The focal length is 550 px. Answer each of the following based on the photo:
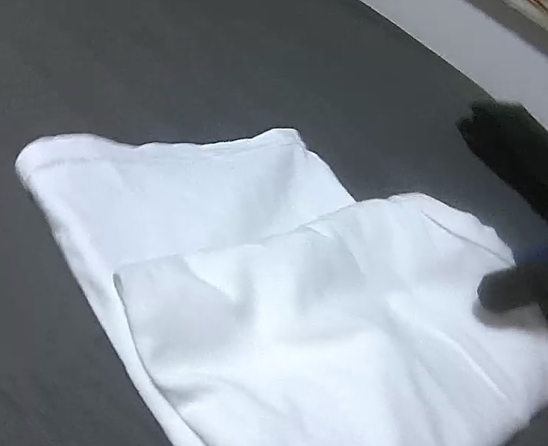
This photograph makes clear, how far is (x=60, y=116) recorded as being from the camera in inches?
12.37

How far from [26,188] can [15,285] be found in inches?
2.59

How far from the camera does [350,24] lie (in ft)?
2.25

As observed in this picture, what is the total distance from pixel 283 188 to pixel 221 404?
6.36 inches

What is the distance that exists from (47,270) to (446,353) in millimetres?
179

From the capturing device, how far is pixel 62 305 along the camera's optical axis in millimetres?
208

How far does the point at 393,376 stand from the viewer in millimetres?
206

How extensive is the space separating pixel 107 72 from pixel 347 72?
260 millimetres

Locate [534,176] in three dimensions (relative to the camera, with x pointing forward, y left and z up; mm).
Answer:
(494, -251, 55)

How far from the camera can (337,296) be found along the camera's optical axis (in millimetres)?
239

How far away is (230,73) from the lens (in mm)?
444

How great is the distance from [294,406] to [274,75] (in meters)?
0.35

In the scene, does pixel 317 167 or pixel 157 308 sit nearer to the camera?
pixel 157 308

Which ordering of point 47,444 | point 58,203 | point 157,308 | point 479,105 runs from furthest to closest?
point 479,105, point 58,203, point 157,308, point 47,444

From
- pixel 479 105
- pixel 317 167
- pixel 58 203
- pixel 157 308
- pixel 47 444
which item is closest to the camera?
pixel 47 444

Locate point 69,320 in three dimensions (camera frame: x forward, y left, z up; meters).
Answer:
(0.203, 0.081, -0.036)

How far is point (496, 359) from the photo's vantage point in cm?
24.2

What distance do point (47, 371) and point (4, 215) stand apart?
0.09 metres

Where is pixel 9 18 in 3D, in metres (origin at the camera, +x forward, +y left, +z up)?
(0.404, 0.217, 0.183)

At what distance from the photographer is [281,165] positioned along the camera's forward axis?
1.089ft

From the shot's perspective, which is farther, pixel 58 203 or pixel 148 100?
pixel 148 100

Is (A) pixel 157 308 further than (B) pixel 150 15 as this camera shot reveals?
No

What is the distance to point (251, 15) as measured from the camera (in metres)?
0.58
